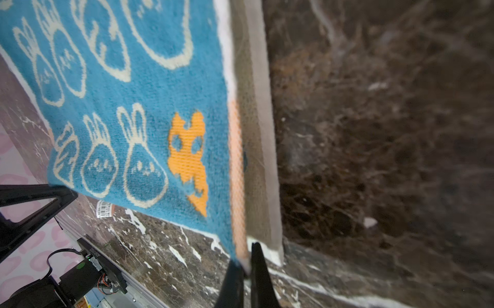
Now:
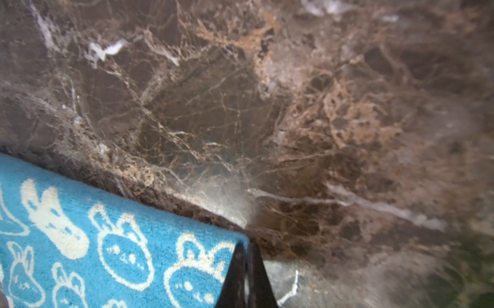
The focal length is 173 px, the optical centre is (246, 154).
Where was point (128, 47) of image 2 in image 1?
out of view
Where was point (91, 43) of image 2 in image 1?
out of view
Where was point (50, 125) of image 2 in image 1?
out of view
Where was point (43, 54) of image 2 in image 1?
out of view
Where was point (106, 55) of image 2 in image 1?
out of view
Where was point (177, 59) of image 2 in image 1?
out of view
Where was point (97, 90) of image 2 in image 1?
out of view
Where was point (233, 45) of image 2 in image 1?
out of view
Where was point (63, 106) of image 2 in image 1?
out of view
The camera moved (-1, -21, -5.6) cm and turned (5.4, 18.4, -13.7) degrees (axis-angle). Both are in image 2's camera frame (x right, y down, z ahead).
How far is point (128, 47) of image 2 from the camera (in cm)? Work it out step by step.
Same point in image 1: out of view, so can't triangulate
Depth ≈ 9.3 cm
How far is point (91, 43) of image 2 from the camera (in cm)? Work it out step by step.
Same point in image 1: out of view, so can't triangulate
Depth ≈ 10.0 cm
